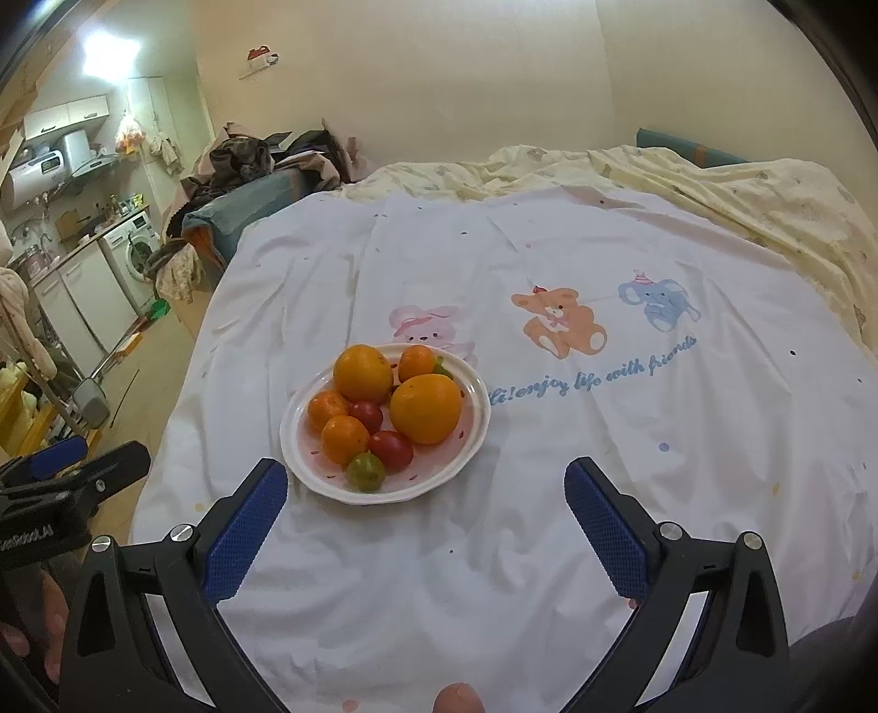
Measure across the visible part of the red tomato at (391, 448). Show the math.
Physical size ~ 3.8 cm
Edges: (376, 433), (408, 464)
Apparent size = sqrt((408 - 376)**2 + (464 - 433)**2) = 45 px
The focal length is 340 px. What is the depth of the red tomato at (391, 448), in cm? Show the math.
Distance from the camera = focal length * physical size / apparent size = 340 * 3.8 / 45 = 28.7 cm
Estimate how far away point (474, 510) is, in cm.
23.6
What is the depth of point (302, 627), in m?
0.172
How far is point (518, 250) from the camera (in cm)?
51.9
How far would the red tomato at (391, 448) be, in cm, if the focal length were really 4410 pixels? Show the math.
Distance from the camera = focal length * physical size / apparent size = 4410 * 3.8 / 45 = 372.4 cm
